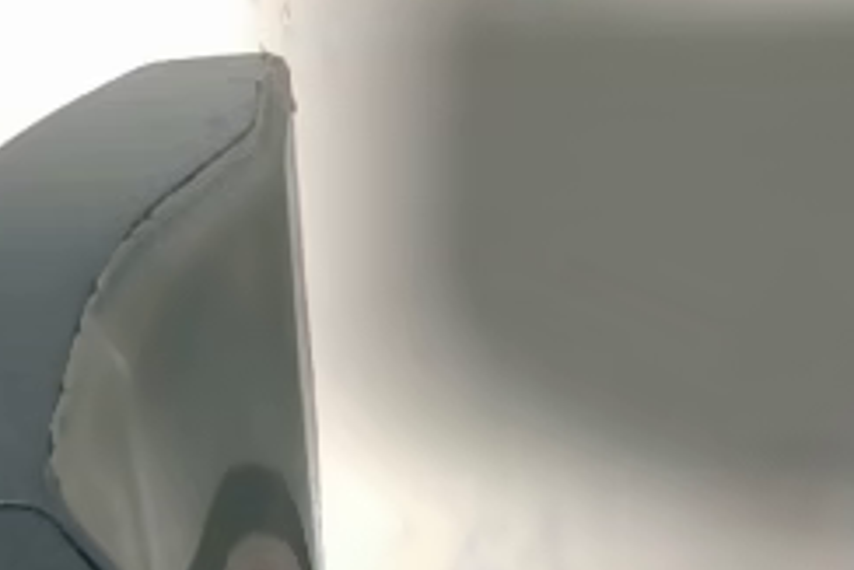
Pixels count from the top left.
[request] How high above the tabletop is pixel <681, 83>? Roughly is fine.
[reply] Roughly 0mm
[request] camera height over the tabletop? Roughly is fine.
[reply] Roughly 186mm
